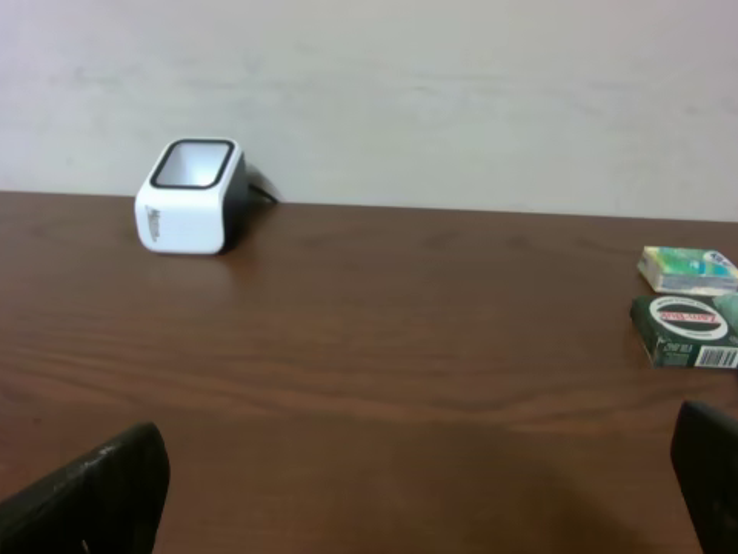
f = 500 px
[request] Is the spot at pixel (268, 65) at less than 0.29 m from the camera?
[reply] no
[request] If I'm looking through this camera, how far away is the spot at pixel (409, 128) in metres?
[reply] 0.574
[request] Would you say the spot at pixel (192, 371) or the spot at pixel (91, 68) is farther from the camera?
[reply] spot at pixel (91, 68)
